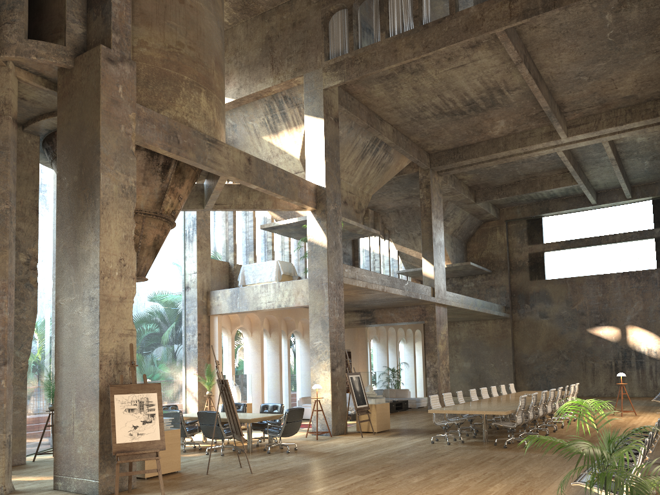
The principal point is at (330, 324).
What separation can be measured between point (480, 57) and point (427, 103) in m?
2.62

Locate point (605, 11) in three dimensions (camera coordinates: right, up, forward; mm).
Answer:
(6076, 6898, 12490)

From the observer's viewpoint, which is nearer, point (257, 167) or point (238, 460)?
point (238, 460)

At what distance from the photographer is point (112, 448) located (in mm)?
7480

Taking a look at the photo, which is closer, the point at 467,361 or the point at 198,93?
the point at 198,93

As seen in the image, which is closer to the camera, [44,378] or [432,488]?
[432,488]

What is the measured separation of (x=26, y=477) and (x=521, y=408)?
917 cm

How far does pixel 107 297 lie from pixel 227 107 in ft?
34.3

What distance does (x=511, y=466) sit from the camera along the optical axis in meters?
9.28

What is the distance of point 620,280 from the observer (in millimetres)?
25648

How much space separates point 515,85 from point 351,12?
503 cm

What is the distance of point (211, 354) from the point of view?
16889mm

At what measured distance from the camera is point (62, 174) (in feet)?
28.3

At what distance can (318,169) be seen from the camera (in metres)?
14.5

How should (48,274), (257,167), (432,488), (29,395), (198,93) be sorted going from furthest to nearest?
1. (48,274)
2. (29,395)
3. (257,167)
4. (198,93)
5. (432,488)

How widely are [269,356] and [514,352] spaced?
14.2 m

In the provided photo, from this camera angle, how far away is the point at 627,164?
2233 cm

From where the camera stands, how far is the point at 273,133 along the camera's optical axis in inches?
653

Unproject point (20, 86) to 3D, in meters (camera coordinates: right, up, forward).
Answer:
(-5.10, 3.92, 9.33)

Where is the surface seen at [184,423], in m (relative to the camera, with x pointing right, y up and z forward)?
(-3.27, -2.22, 12.68)

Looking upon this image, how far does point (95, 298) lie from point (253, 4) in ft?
36.7

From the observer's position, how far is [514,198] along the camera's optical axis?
87.6ft

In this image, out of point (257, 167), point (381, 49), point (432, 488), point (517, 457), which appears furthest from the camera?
point (381, 49)
